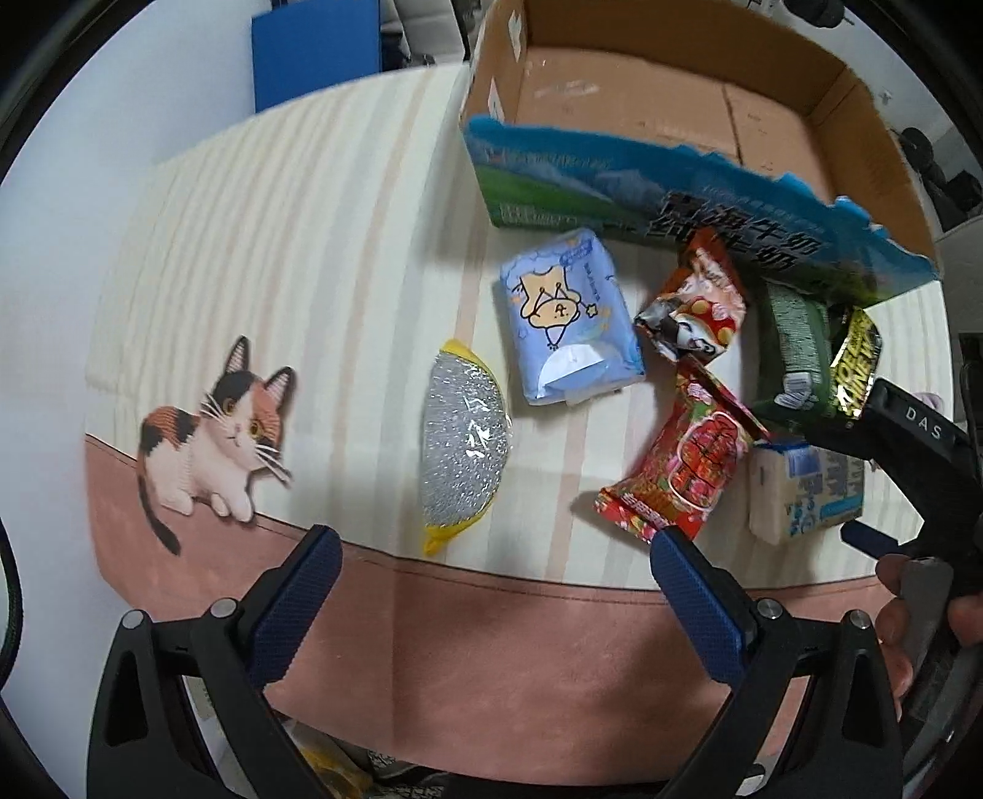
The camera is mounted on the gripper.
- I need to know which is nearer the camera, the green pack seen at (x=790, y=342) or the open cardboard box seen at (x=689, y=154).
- Looks like the open cardboard box.
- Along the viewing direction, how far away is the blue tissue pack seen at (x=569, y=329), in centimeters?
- Around 21.1 centimeters.
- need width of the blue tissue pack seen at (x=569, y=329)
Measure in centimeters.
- roughly 7.0 centimeters
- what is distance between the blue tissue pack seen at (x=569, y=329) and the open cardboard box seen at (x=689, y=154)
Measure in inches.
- roughly 4.7 inches
